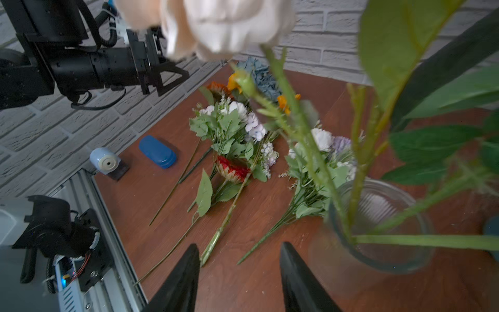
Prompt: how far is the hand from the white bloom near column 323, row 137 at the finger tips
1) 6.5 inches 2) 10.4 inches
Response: 2)

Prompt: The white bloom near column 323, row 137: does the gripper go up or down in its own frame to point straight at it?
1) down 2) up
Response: 1)

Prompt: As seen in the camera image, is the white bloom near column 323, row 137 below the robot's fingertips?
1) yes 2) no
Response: 2)

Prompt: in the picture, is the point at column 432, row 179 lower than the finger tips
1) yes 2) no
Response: 2)

